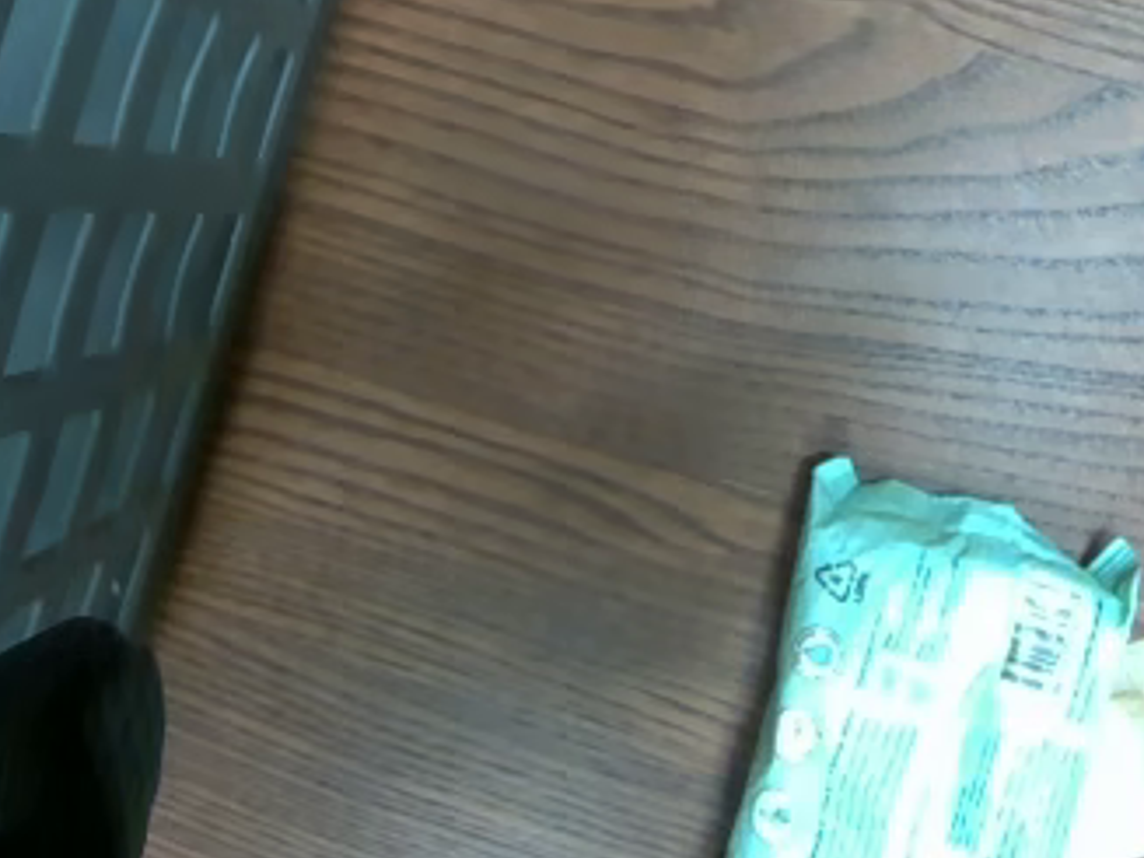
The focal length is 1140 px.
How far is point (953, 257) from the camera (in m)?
0.28
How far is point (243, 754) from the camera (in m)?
0.29
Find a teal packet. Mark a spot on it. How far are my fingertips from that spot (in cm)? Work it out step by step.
Where the fingertips would meet: pixel (671, 688), depth ~ 9.5 cm
Teal packet: pixel (953, 635), depth ~ 25.7 cm
Ahead = object depth - fingertip depth = 25.7 - 9.5 = 16.2 cm
Right of the fingertips ~ 6.2 cm
Down from the fingertips ~ 4.5 cm
Straight-line distance = sqrt(ahead**2 + right**2 + down**2) = sqrt(16.2**2 + 6.2**2 + 4.5**2) = 17.9 cm
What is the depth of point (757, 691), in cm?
28.4
